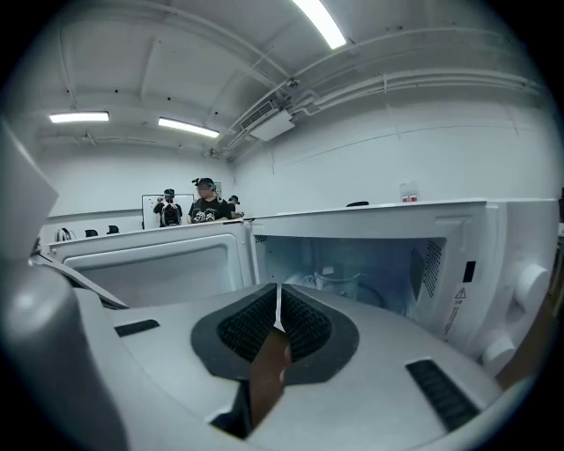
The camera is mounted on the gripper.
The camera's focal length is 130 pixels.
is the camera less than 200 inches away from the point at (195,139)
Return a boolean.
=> true
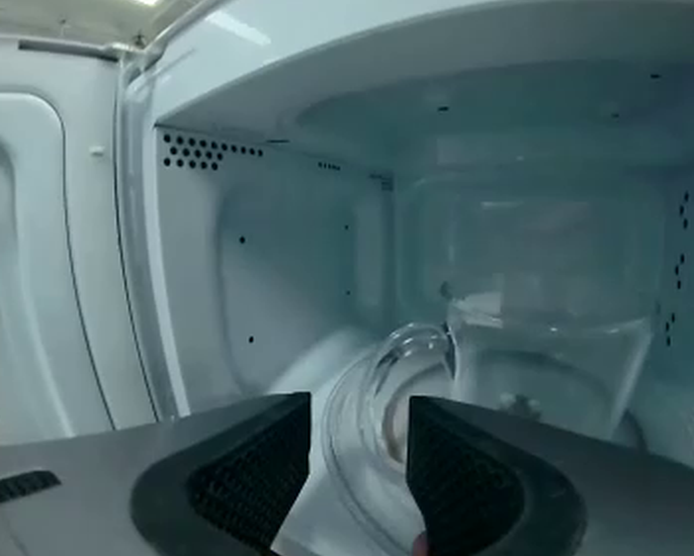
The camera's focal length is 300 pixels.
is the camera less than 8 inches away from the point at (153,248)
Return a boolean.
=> true
